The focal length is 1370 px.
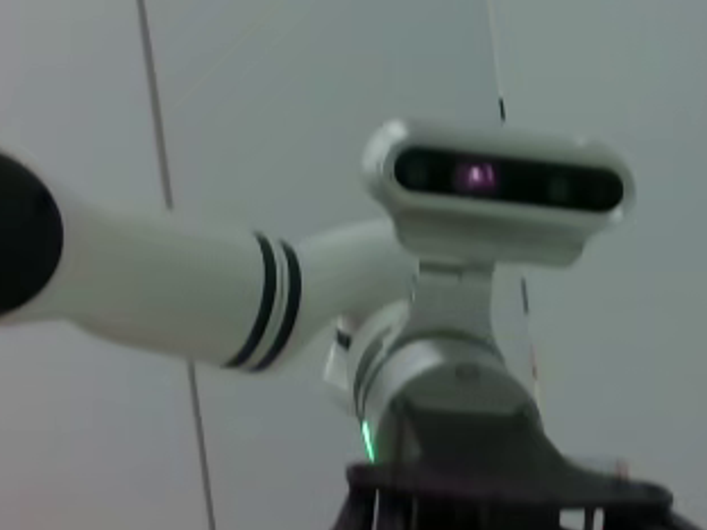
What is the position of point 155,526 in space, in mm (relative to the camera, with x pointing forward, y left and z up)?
(1623, 227, -302)

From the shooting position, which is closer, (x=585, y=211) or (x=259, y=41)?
(x=585, y=211)

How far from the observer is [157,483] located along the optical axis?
161.9 centimetres

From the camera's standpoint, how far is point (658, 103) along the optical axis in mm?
1459

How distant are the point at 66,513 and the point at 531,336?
578mm

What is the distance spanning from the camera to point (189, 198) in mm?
1576

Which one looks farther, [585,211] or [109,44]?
[109,44]

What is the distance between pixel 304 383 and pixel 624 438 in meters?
0.37

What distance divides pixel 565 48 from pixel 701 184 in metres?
0.21

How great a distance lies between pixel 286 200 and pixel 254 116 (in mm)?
101

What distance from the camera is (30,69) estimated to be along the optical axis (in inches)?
62.79

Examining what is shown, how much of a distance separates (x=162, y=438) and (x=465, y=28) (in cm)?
58.5

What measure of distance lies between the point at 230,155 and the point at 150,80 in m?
0.12

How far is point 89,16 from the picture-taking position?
62.21 inches

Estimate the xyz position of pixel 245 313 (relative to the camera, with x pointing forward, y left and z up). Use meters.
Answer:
(0.647, 0.050, -0.023)

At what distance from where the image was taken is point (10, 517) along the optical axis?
1639 millimetres

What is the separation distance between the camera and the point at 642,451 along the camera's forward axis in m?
1.50

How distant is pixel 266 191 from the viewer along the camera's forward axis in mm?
1566

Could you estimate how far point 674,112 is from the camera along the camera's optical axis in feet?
4.78

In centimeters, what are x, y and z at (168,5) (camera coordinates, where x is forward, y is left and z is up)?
(156.0, 20.6, 29.1)
